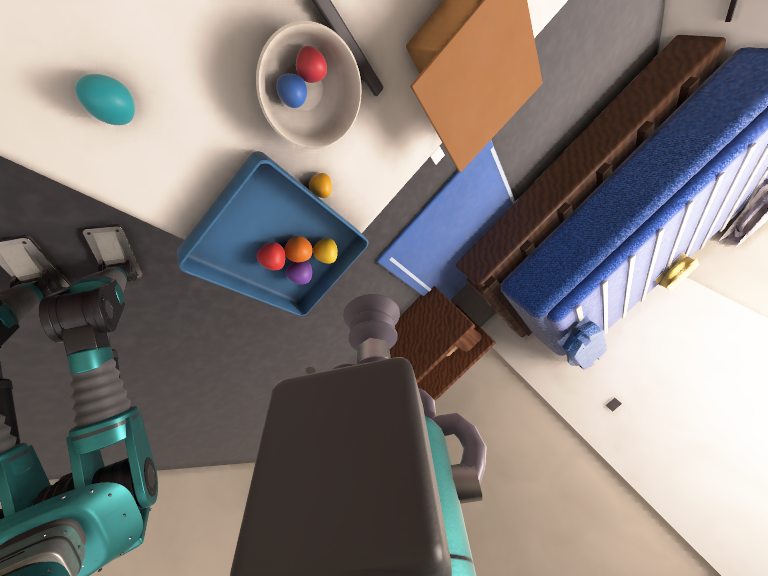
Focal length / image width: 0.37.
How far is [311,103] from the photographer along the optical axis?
1.027ft

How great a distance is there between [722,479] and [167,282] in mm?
2918

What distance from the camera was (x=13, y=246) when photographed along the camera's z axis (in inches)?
32.64

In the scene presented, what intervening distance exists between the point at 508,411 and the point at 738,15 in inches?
97.72

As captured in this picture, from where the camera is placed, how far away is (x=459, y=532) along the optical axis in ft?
0.221

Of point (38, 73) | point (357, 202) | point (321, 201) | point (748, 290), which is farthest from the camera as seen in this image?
point (748, 290)

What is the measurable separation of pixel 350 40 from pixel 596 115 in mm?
2077

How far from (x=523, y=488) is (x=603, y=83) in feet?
8.497

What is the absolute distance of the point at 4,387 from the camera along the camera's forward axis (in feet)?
2.128

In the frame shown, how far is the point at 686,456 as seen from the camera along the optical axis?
178.0cm

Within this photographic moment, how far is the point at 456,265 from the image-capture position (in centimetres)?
179.2

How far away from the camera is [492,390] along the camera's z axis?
252.5 cm

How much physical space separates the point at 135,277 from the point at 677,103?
8.279 ft

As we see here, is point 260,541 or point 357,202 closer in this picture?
point 260,541

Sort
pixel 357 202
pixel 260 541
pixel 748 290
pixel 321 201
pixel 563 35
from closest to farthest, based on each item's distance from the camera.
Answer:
pixel 260 541 < pixel 321 201 < pixel 357 202 < pixel 563 35 < pixel 748 290

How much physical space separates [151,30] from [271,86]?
90mm

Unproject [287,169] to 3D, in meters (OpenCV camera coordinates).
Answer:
(-0.110, -0.135, 0.347)

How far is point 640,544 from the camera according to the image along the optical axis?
1779 mm

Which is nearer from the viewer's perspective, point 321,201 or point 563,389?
point 321,201

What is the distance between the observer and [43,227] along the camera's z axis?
856 millimetres

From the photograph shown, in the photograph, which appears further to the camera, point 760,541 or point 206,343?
point 760,541

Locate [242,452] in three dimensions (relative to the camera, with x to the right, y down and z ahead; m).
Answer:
(-0.945, 1.099, 2.037)

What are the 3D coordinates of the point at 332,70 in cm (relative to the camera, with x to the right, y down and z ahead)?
(-5.1, -21.4, 30.1)
